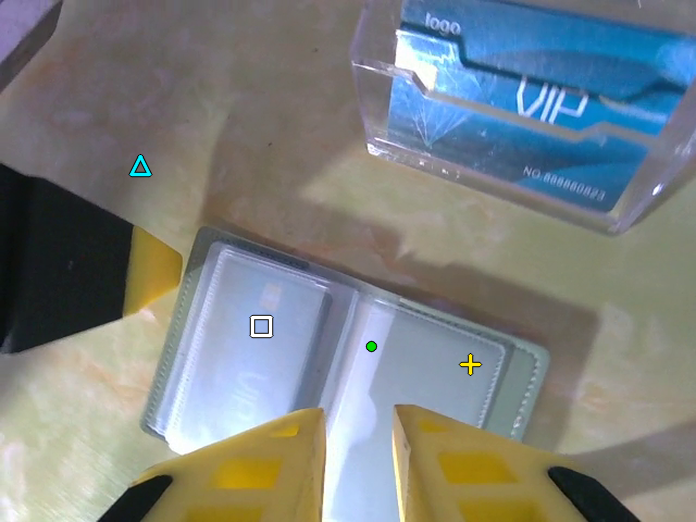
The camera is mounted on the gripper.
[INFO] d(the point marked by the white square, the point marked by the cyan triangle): 11.6 cm
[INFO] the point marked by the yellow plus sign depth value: 15.6 cm
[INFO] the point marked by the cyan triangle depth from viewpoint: 22.3 cm
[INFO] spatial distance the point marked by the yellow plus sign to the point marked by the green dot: 3.8 cm
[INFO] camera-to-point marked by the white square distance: 18.0 cm
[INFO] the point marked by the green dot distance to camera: 16.9 cm
